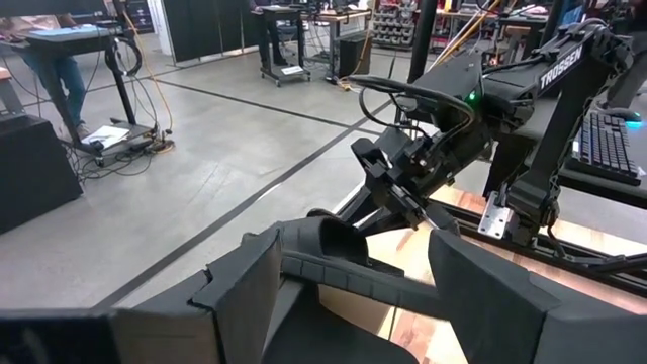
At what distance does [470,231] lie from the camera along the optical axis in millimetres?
728

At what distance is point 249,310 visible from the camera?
74mm

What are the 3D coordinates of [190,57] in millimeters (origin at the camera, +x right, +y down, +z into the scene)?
(-2120, -1992, 5081)

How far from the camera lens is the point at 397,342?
530 millimetres

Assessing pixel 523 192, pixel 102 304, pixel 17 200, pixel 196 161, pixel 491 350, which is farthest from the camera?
pixel 196 161

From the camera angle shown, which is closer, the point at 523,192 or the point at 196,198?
the point at 523,192

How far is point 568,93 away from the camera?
1.705 ft

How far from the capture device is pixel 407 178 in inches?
14.90

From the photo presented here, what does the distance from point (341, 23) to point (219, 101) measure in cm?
208.7

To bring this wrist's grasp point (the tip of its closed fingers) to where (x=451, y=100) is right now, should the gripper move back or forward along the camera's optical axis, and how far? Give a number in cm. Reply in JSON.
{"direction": "forward", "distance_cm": 21.0}

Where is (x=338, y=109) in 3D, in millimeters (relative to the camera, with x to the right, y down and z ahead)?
(131, -839, 3669)

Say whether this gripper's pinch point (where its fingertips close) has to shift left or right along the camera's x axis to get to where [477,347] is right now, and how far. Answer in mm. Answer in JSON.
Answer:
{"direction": "right", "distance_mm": 26}

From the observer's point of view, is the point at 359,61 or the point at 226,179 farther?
the point at 359,61

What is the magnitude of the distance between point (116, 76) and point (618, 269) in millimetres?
3239

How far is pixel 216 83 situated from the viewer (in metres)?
4.53

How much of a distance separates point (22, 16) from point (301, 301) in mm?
3125

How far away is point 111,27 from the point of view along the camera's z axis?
2.44 meters

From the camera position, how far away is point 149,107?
3.51 meters

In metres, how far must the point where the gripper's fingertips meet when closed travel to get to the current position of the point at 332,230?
0.27

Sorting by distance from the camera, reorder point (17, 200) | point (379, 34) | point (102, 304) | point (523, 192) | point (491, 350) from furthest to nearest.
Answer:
1. point (379, 34)
2. point (17, 200)
3. point (102, 304)
4. point (523, 192)
5. point (491, 350)

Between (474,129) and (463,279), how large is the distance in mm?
319

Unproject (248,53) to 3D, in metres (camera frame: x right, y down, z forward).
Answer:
(-1.380, -2.322, 5.757)

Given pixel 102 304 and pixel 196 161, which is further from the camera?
pixel 196 161

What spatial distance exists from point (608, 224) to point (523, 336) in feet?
8.44

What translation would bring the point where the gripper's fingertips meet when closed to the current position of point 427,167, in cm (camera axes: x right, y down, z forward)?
(10.1, -3.8, 25.2)

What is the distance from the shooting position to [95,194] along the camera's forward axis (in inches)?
92.59

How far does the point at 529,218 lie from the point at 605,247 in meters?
0.20
